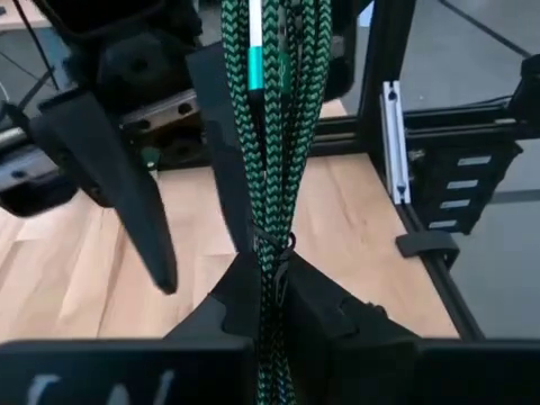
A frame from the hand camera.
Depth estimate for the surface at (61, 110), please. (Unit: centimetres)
approx. 12.9 centimetres
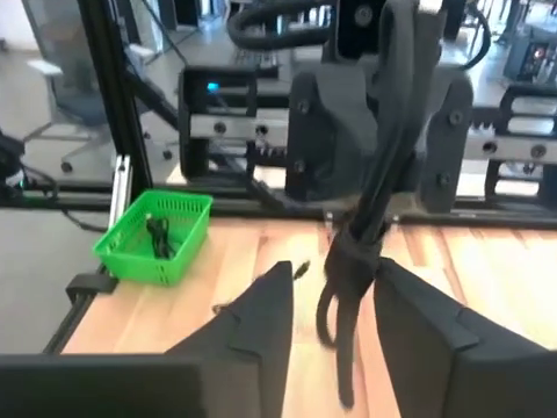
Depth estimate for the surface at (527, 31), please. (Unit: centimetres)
approx. 421.9 centimetres
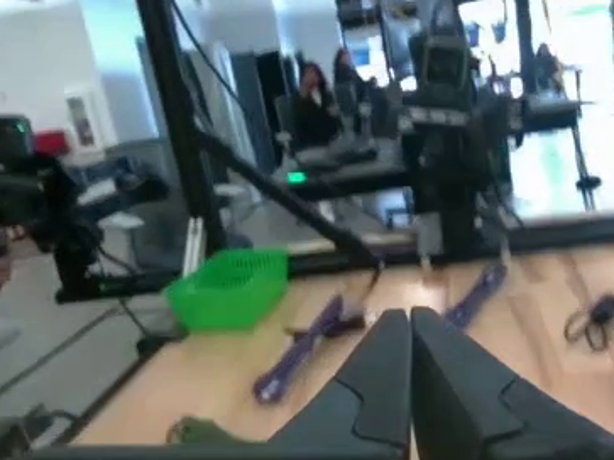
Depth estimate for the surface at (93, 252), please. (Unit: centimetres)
approx. 91.6 centimetres
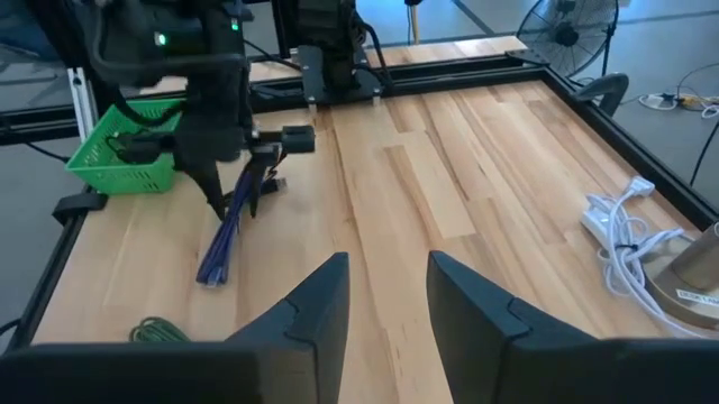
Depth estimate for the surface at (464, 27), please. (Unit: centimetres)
approx. 292.1 centimetres
